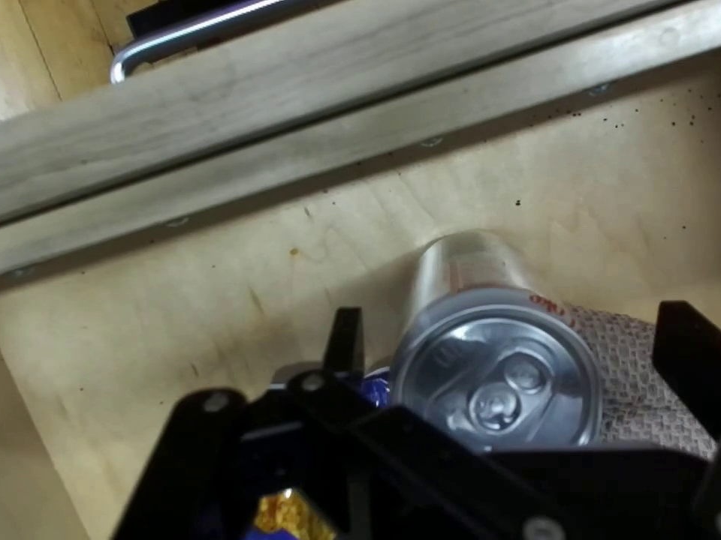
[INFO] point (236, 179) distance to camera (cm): 15.1
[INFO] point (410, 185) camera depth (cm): 23.3
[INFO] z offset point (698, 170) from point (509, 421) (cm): 7.3
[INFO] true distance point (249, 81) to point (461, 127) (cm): 5.4
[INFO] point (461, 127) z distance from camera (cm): 14.2
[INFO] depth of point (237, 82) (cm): 13.6
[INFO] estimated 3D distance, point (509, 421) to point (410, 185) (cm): 12.0
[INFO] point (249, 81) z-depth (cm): 13.6
